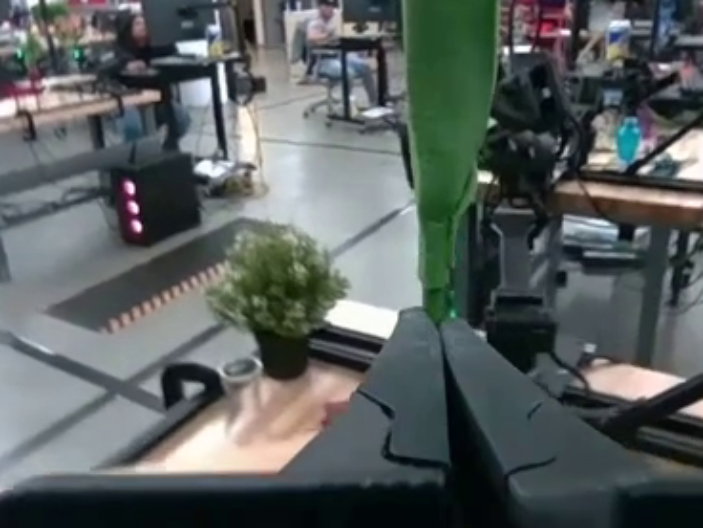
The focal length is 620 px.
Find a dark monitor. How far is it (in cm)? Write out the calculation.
Pixel: (178, 0)
Edges: (144, 13), (213, 13)
Span in the image = 213 - 144 = 69 px
Actual span ≈ 49.0 cm
Depth = focal length · actual span / span in the image = 620 · 49.0 / 69 = 440.3 cm
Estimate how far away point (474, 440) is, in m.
0.070
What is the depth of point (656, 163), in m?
1.863
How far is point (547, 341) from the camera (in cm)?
78.0
